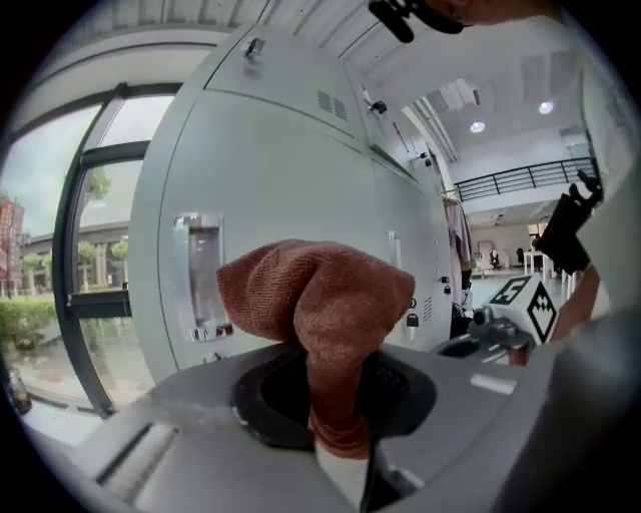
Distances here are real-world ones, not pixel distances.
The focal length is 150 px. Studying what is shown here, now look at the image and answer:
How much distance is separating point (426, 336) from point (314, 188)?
0.462m

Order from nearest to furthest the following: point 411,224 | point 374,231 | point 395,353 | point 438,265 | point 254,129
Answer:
point 395,353, point 254,129, point 374,231, point 411,224, point 438,265

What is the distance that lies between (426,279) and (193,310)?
1.485ft

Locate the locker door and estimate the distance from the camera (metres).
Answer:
(299, 169), 0.156 metres

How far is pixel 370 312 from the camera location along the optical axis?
0.061 metres

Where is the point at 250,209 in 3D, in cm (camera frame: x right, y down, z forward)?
(-6.7, -4.5, 12.5)

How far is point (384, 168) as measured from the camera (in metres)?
0.266

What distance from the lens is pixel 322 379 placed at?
65mm

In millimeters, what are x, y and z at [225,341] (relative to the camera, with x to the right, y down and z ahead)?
(-84, 70, 106)

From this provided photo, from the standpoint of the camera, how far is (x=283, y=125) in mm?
145

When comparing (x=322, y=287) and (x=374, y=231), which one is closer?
(x=322, y=287)

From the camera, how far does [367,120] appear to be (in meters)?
0.252

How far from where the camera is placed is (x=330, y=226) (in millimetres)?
175

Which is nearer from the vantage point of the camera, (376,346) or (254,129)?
(376,346)

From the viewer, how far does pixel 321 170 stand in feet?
0.567

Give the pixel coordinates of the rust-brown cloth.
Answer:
(314, 300)

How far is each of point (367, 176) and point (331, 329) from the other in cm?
24.3

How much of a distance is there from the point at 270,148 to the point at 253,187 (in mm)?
53

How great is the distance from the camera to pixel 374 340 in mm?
62
